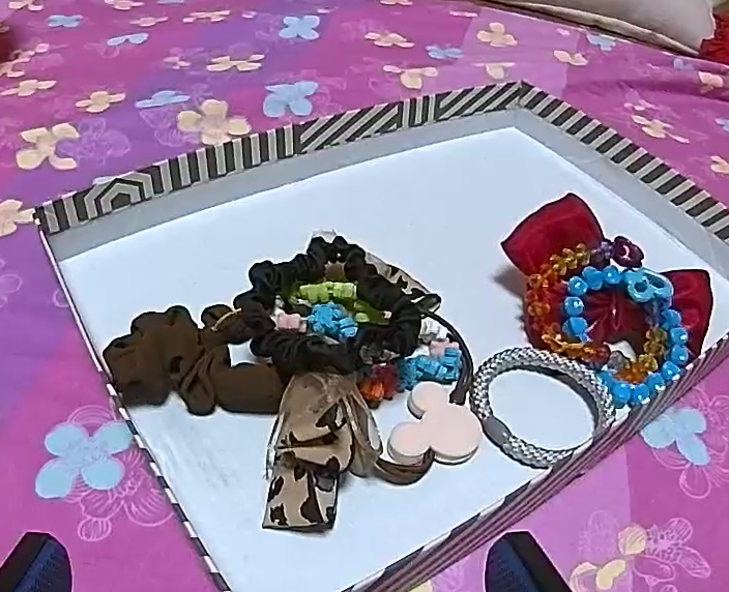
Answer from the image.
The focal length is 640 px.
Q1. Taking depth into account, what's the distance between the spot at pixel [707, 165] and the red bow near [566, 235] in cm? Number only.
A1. 27.2

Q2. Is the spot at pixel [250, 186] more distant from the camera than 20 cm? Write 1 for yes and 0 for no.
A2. 1

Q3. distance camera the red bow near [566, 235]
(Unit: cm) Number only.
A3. 28.8

